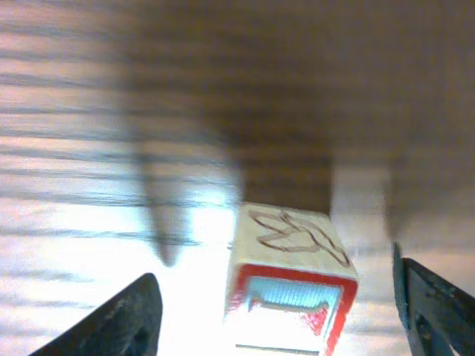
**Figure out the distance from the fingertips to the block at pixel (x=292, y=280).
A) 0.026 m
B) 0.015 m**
A)

